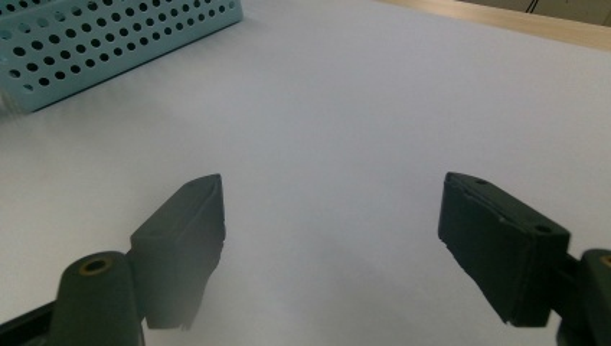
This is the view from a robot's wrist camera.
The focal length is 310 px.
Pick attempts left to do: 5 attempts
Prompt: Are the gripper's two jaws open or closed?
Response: The gripper's jaws are open, with a gap between them.

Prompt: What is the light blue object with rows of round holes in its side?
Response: It is a basket.

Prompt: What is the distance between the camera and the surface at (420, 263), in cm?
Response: 16.1cm.

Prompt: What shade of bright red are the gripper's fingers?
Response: They aren't red; they're dark grey or black.

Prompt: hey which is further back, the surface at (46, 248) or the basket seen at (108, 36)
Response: The basket seen at (108, 36).

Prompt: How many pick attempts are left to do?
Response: There are 5 attempts left to do.

